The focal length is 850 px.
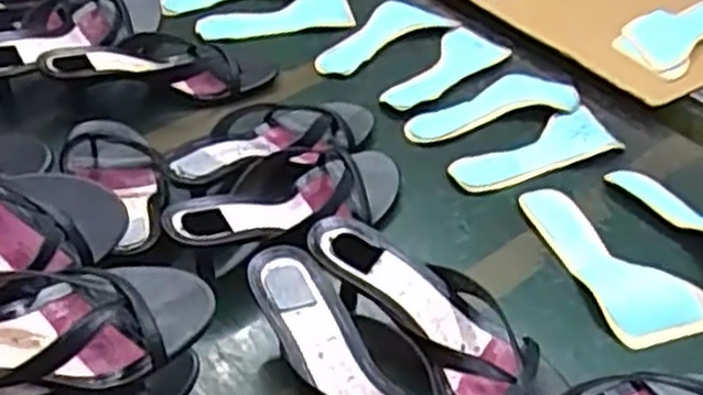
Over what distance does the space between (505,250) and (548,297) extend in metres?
0.06

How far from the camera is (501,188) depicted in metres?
0.81

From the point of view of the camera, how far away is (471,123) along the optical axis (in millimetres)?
891

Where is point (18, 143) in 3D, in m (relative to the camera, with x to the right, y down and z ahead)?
(-0.257, -0.042, 0.650)

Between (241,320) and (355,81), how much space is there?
365 mm

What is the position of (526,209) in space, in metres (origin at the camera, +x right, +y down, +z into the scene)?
(0.161, 0.012, 0.792)

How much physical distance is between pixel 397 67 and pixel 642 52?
10.71 inches

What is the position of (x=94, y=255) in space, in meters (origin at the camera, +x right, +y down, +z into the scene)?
(-0.180, 0.041, 0.587)

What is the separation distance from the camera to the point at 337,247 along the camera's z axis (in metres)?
0.66

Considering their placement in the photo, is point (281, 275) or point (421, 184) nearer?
point (281, 275)

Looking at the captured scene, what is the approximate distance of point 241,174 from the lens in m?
0.73

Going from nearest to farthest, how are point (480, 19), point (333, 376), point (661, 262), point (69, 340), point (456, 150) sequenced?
point (69, 340)
point (333, 376)
point (661, 262)
point (456, 150)
point (480, 19)

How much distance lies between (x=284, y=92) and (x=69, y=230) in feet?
1.26

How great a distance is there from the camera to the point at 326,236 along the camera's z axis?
660mm

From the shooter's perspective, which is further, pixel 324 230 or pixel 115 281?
pixel 324 230

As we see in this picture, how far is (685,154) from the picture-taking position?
0.88 m

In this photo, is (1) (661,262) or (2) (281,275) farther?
(1) (661,262)

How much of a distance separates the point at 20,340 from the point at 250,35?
585 millimetres

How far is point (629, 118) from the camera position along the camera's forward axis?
91.2 cm

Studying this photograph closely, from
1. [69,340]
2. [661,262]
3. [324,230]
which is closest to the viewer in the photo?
[69,340]

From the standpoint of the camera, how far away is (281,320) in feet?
1.98

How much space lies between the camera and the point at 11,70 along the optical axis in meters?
0.85

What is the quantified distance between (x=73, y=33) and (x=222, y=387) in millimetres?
488
